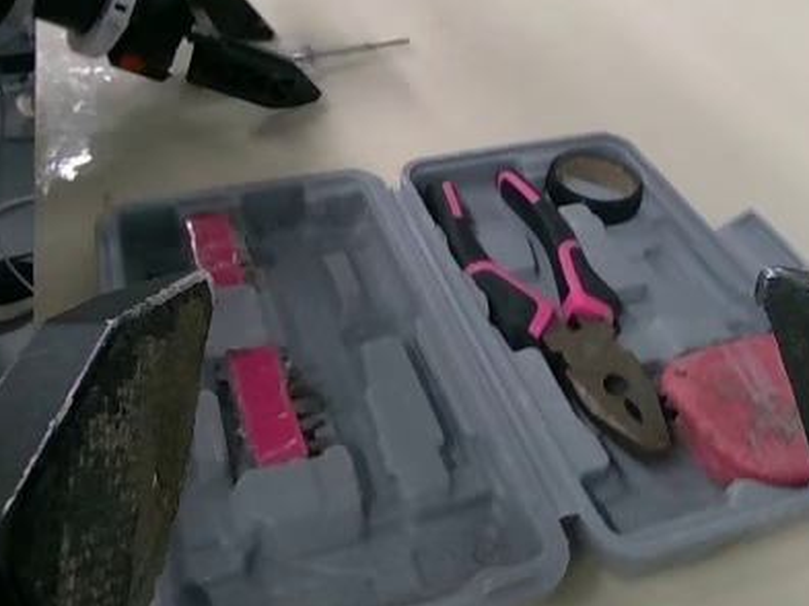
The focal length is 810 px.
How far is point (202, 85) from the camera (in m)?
0.414
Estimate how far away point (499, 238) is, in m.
0.340
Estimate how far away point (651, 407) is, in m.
0.267
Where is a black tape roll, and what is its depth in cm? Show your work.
Position in the image: (577, 170)
Endpoints: (550, 167), (642, 203)
Size in the image = sqrt((642 - 550)^2 + (203 - 167)^2) = 99 px
Actual size ≈ 4.4 cm
Depth = focal length * actual size / size in the image = 810 * 4.4 / 99 = 36.0 cm
